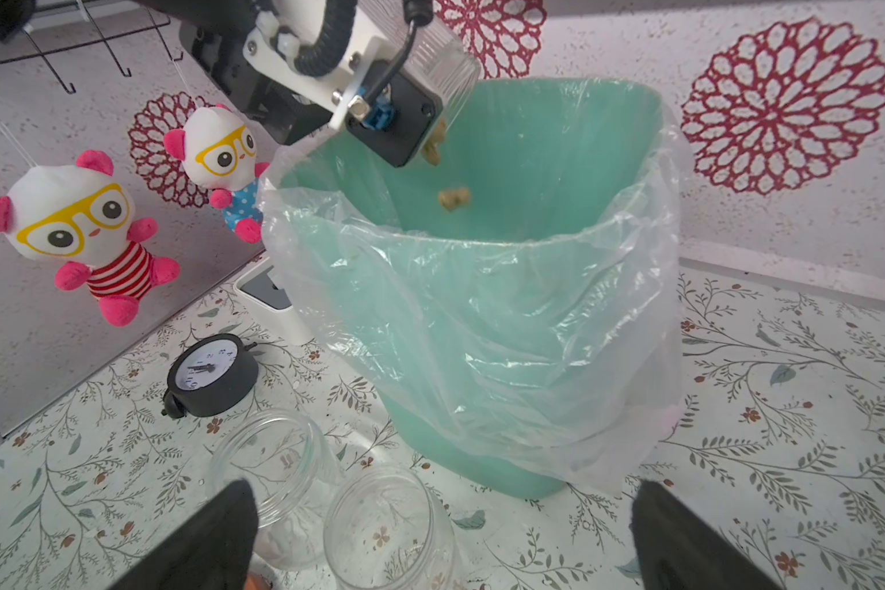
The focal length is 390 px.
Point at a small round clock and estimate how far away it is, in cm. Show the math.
Location: (214, 373)
Edges: (207, 337), (211, 415)
Span in pixels = sqrt((211 - 207)^2 + (415 - 337)^2) = 78 px
Physical span: about 9.2 cm
Depth = focal length * physical span / span in pixels = 390 * 9.2 / 78 = 46.0 cm
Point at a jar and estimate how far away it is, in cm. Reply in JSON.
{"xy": [409, 579], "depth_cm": 20.2}
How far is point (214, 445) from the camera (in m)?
0.421
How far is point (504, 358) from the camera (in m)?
0.177
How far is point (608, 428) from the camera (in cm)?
21.4
